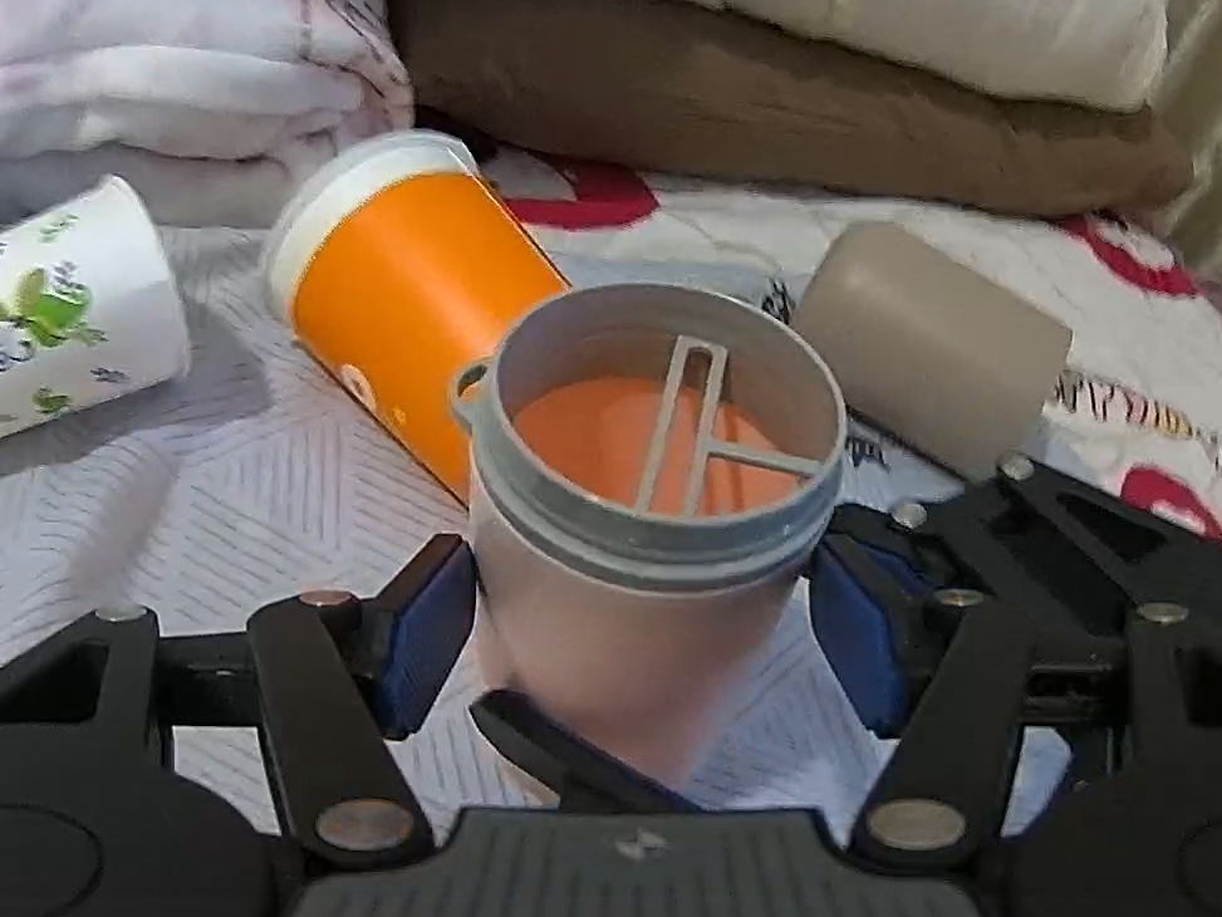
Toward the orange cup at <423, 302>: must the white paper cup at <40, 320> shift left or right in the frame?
Right
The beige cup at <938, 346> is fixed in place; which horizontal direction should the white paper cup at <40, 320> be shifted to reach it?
Right
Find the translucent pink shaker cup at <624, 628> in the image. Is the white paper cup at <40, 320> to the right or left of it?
Left
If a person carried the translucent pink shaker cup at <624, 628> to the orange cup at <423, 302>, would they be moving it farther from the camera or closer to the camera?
Farther
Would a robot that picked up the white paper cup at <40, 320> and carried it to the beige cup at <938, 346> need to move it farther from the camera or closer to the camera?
Farther
